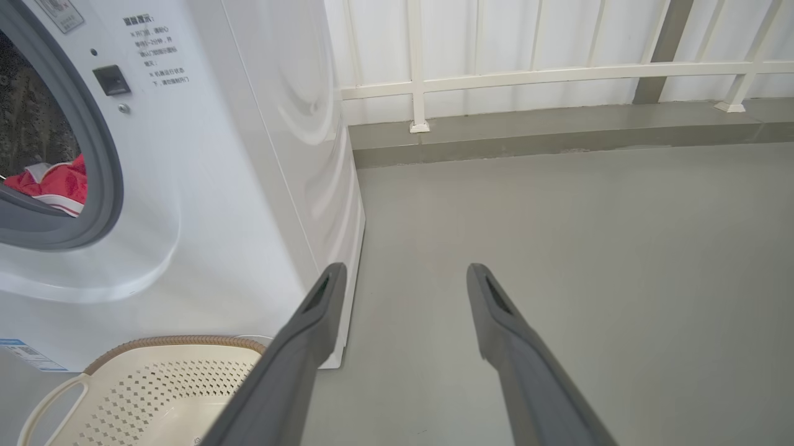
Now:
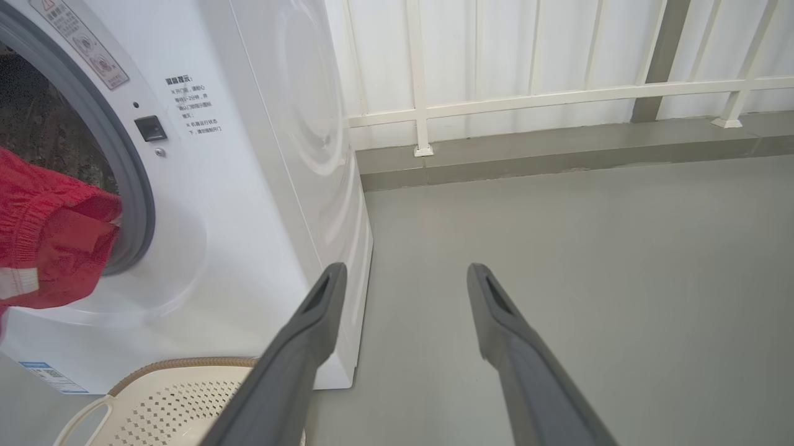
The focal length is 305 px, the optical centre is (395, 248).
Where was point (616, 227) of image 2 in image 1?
[614, 209]
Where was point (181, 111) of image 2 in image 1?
[143, 58]
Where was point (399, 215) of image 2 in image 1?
[392, 193]
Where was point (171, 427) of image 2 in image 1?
[153, 406]
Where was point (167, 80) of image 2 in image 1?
[126, 20]
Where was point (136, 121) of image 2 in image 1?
[95, 72]
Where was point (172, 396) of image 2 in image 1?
[153, 375]
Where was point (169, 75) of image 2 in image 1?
[127, 14]
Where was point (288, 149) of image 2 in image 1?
[269, 110]
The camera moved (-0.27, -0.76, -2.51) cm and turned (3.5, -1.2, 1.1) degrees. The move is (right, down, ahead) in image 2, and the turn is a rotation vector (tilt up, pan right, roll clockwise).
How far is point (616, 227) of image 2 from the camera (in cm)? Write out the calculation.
In image 1: (614, 209)
Lens distortion: small
Corrected for the turn = (614, 209) rotated by (-3.5, 1.2, -1.1) degrees = (622, 223)
Shift in x = 622 − 616 = 6 px, too small to triangulate
Depth by eye ≈ 81.4 cm
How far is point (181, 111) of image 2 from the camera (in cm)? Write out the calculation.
In image 1: (143, 58)
Lens distortion: too large to triangulate
Depth by eye ≈ 25.2 cm
